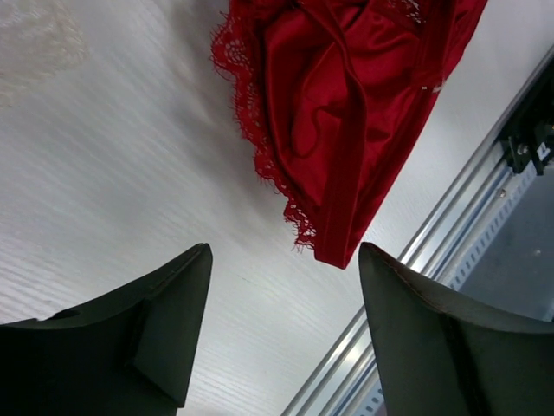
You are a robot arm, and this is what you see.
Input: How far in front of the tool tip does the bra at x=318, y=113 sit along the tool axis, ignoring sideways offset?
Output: It's 8.9 cm.
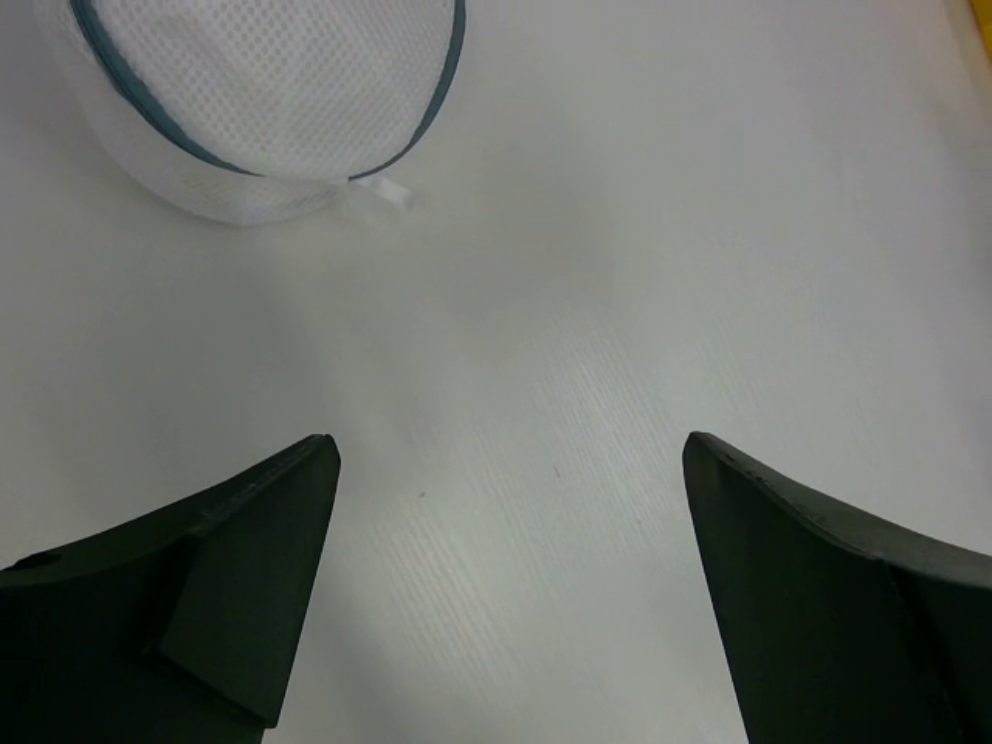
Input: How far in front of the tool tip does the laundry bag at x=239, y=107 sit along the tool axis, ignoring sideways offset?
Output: It's 16.4 cm.
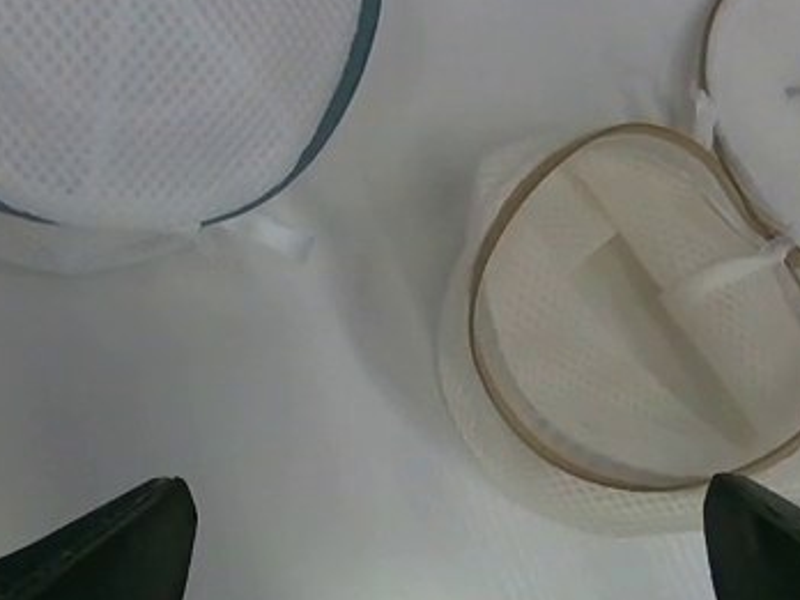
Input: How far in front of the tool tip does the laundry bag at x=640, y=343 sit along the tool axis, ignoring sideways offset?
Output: It's 16.5 cm.
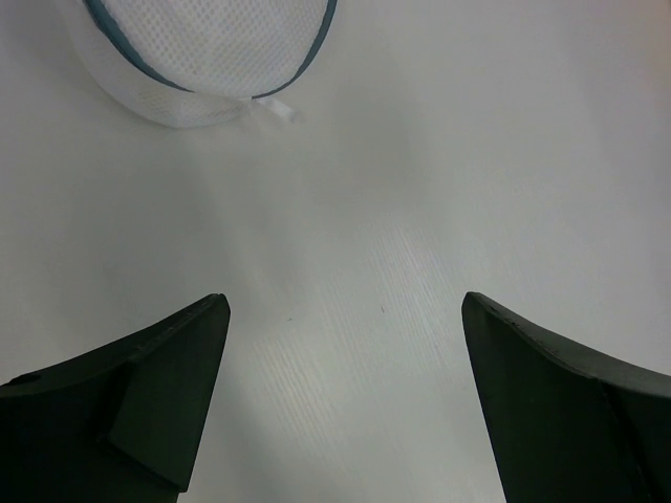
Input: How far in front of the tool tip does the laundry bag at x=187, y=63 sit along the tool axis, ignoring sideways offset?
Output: It's 17.0 cm.
